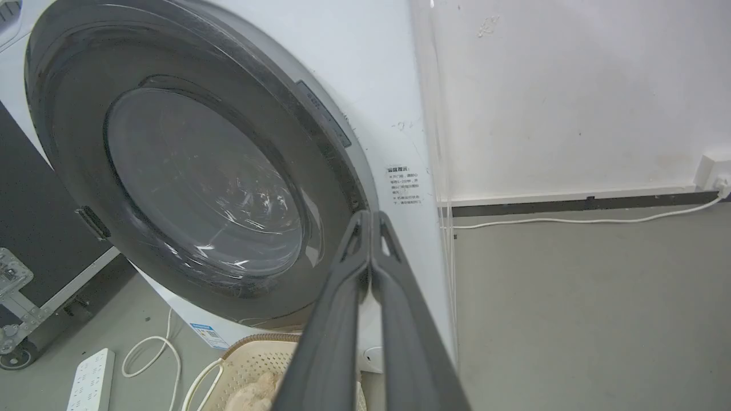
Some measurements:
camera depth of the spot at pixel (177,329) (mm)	838
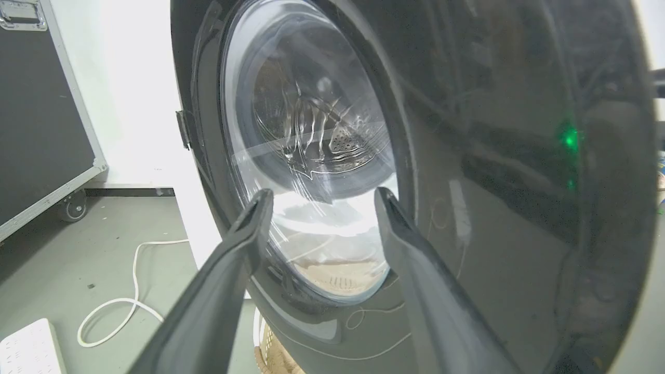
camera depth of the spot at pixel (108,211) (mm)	1020
